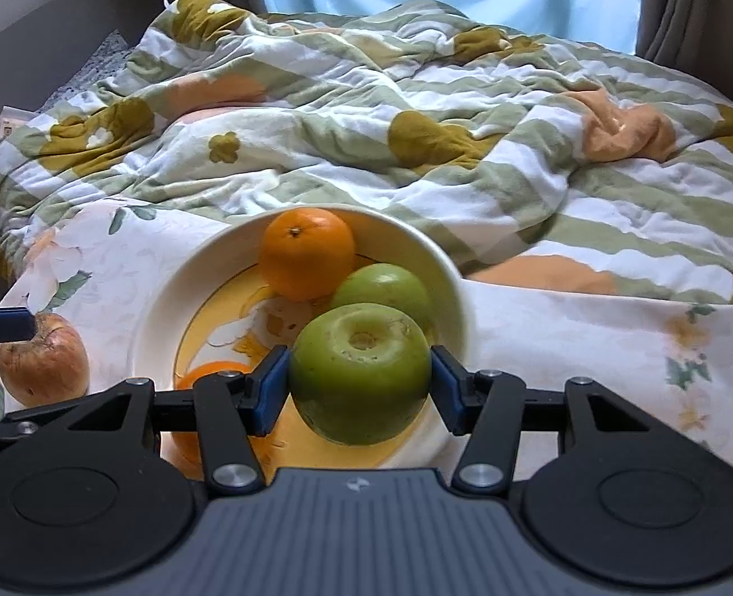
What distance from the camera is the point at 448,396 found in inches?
4.23

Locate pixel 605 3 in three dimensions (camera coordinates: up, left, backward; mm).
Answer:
(866, -745, -881)

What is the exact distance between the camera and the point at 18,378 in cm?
19.6

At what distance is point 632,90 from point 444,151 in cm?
52.6

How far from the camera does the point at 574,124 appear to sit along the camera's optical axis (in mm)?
557

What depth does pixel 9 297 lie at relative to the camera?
312 mm

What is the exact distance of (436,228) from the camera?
0.460m

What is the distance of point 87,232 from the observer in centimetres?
35.4

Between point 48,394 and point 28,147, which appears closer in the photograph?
point 48,394

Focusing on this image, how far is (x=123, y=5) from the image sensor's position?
1043 mm

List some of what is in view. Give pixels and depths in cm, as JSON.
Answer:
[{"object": "red-yellow apple", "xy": [45, 359], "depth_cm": 20.5}]

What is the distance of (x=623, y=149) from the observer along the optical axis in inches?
22.32

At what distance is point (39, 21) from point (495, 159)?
1408mm

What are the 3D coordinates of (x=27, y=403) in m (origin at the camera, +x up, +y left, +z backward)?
(-0.078, 0.224, -0.205)

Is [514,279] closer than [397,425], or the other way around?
[397,425]

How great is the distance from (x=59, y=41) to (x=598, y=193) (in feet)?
5.032

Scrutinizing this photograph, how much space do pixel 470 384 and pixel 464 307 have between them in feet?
0.373

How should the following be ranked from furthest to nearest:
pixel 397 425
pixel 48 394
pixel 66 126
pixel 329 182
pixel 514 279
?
pixel 66 126
pixel 329 182
pixel 514 279
pixel 48 394
pixel 397 425
